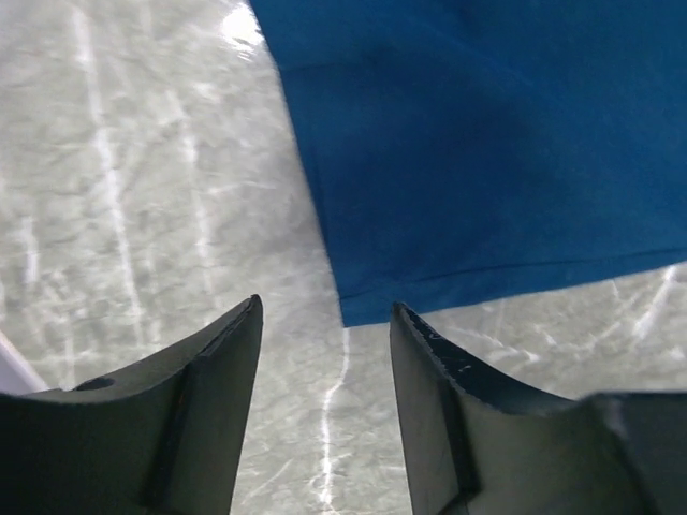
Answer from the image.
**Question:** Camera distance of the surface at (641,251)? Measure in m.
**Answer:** approx. 0.167 m

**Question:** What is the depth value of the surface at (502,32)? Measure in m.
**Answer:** approx. 0.136 m

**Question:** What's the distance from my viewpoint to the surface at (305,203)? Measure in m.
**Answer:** approx. 0.171 m

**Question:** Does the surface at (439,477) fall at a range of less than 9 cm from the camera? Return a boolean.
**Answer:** true

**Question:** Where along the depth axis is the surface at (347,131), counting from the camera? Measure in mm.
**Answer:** approx. 154 mm

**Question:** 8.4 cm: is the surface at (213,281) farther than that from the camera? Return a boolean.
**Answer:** true

